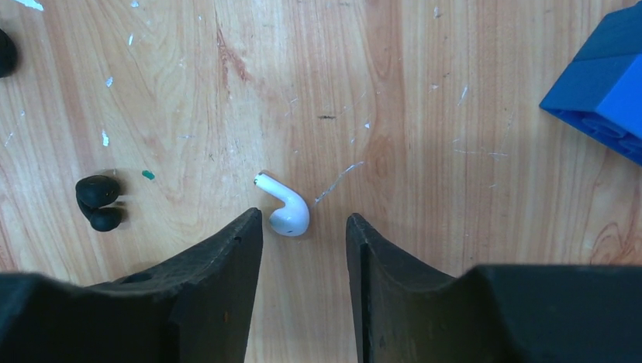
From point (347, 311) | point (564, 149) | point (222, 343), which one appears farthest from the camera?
point (347, 311)

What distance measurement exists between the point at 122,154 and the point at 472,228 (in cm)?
16.3

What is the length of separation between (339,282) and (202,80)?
112 mm

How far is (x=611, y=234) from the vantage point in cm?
14.4

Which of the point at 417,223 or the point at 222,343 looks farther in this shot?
the point at 417,223

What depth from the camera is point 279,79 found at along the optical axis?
0.452ft

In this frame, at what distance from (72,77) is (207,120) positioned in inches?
2.51

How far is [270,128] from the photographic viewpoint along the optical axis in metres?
0.144

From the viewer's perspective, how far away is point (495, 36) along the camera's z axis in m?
0.127

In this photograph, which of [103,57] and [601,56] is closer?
[601,56]

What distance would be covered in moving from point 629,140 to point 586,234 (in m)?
0.048

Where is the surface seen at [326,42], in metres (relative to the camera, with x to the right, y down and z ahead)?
(0.002, -0.056, 0.133)

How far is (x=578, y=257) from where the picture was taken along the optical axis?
14.8 centimetres

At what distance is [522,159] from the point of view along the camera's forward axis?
0.456ft

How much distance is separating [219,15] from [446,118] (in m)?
0.102

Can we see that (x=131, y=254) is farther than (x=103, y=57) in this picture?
Yes

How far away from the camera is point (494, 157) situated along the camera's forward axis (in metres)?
0.140

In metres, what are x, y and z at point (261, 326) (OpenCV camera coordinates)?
(-0.031, 0.075, 0.172)

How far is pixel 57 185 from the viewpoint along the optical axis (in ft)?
0.523

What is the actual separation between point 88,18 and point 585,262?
0.240 meters

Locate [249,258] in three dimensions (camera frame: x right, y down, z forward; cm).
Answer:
(-2.9, 3.1, 13.4)

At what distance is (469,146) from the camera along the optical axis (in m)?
0.139

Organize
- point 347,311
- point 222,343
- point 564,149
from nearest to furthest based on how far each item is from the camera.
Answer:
point 222,343 < point 564,149 < point 347,311
